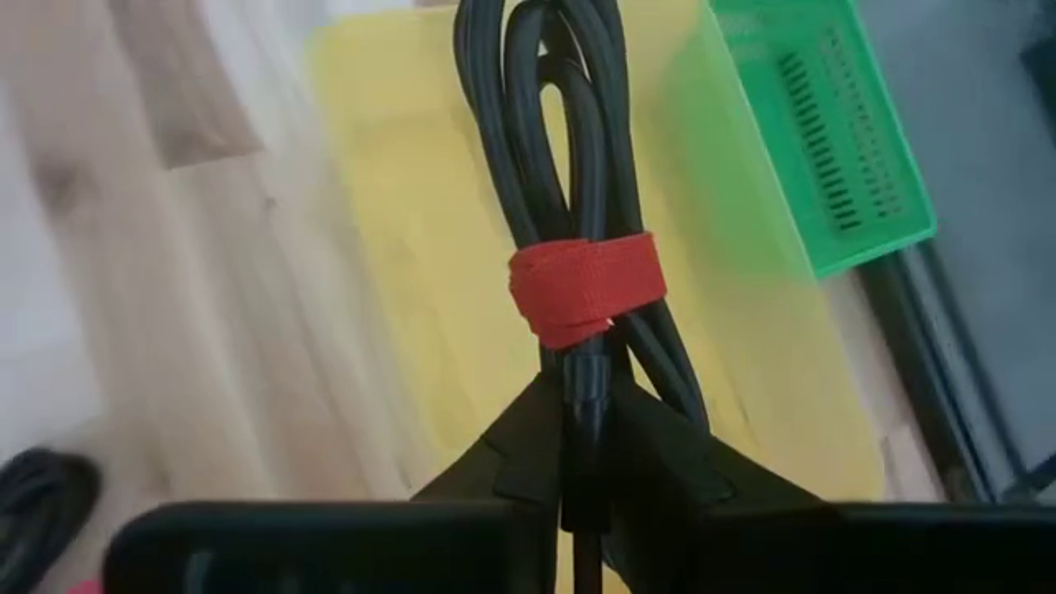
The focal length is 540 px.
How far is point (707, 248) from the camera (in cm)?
29.7
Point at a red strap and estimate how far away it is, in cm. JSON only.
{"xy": [581, 289], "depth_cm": 8.3}
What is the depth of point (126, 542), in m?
0.036
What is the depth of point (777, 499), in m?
0.058
